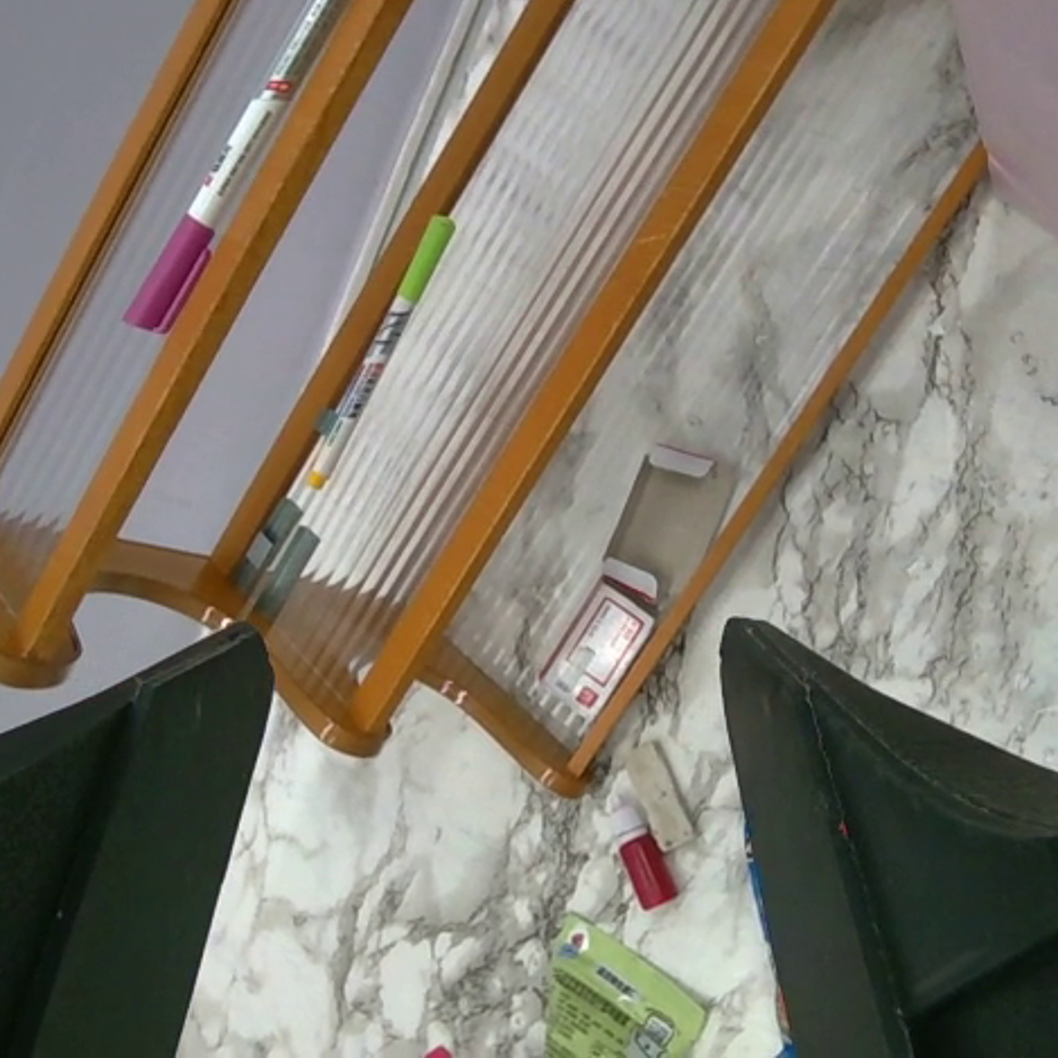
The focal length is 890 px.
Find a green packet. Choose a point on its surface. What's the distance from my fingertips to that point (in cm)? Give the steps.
Where the fingertips would meet: pixel (493, 638), depth ≈ 14.9 cm
Green packet: pixel (614, 1007), depth ≈ 45.7 cm
Ahead = object depth - fingertip depth = 45.7 - 14.9 = 30.8 cm
Right of the fingertips ≈ 4.8 cm
Down from the fingertips ≈ 23.0 cm
Straight-line distance = √(ahead² + right² + down²) = √(30.8² + 4.8² + 23.0²) = 38.7 cm
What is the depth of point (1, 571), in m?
0.322
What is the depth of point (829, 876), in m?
0.098
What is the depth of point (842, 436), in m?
0.459
